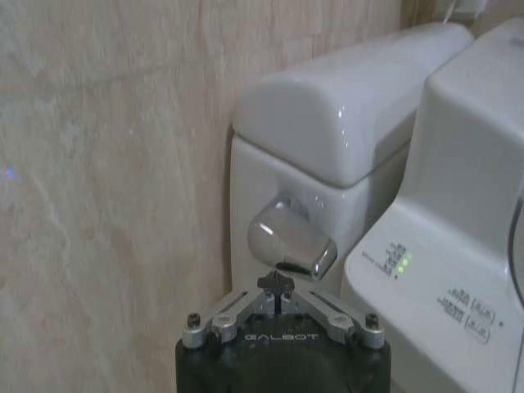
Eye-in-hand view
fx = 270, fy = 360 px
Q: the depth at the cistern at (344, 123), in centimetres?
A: 20.9 centimetres
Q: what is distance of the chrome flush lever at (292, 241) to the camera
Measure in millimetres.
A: 215 millimetres
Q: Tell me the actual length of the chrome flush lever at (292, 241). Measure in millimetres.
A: 73 millimetres
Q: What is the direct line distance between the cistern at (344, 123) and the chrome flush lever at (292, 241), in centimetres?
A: 8.2 centimetres
